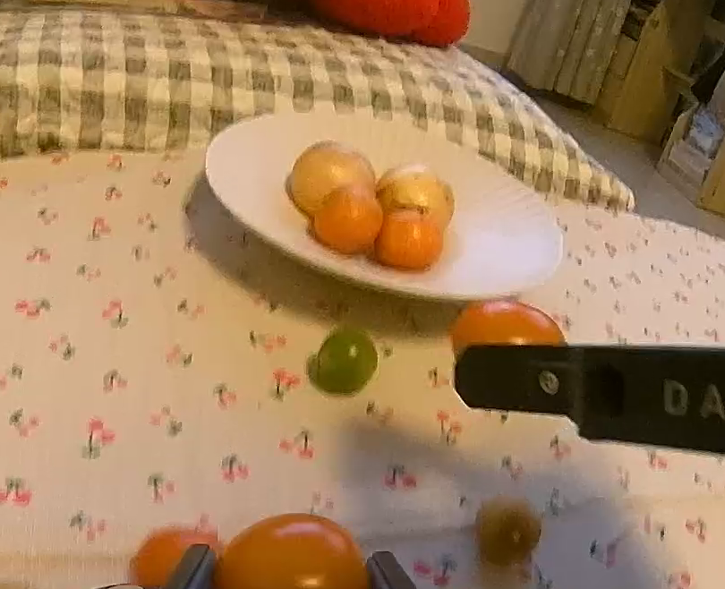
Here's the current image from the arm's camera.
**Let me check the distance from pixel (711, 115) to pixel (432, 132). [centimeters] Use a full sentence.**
The actual distance between pixel (711, 115) and pixel (432, 132) is close to 181.8 centimeters.

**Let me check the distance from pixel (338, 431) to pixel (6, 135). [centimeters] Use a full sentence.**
The actual distance between pixel (338, 431) and pixel (6, 135) is close to 30.5 centimeters.

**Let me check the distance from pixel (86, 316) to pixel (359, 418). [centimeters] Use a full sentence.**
The actual distance between pixel (86, 316) and pixel (359, 418) is close to 13.9 centimeters.

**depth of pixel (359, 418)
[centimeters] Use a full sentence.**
In this image, the depth of pixel (359, 418) is roughly 29.1 centimeters.

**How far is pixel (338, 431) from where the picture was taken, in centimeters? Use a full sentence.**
The estimated depth of pixel (338, 431) from the camera is 28.1 centimeters.

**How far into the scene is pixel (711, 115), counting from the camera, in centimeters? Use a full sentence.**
Measured from the camera, pixel (711, 115) is 190.4 centimeters away.

